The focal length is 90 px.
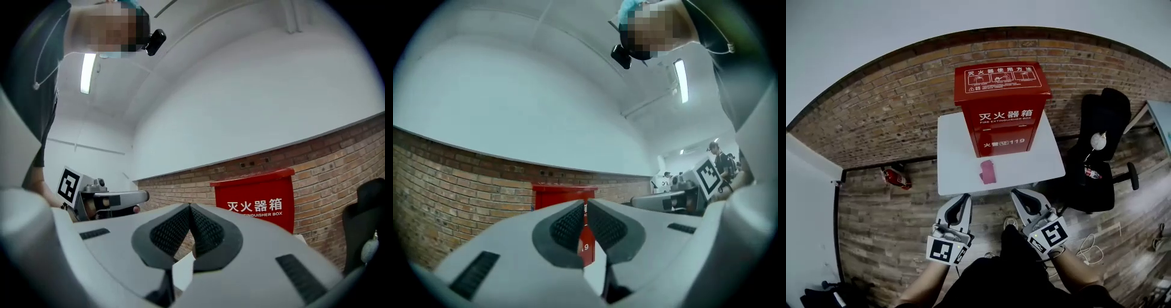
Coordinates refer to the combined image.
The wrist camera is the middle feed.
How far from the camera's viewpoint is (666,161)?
3011 mm

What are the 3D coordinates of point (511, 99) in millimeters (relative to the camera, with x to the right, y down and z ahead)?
(-608, -458, 569)

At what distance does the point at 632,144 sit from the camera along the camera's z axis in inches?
72.08

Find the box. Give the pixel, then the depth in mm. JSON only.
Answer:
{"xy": [564, 195], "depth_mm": 411}

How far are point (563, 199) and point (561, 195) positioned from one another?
0.02 metres

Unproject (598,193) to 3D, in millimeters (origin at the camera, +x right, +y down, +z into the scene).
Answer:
(177, 500, 1091)

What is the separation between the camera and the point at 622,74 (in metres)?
1.34

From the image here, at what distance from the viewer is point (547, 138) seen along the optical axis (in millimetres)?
710

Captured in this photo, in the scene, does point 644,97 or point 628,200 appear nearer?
point 628,200

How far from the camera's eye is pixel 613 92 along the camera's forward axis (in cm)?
173.1

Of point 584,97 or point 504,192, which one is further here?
point 584,97

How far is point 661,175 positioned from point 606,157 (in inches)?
126.81

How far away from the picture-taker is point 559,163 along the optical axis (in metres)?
0.73

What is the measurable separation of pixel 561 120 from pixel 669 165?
425.8 centimetres

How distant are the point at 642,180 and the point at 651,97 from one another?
79.61 inches

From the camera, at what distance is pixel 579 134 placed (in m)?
0.94

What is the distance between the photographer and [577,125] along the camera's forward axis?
960mm

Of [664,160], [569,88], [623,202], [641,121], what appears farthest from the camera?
[664,160]
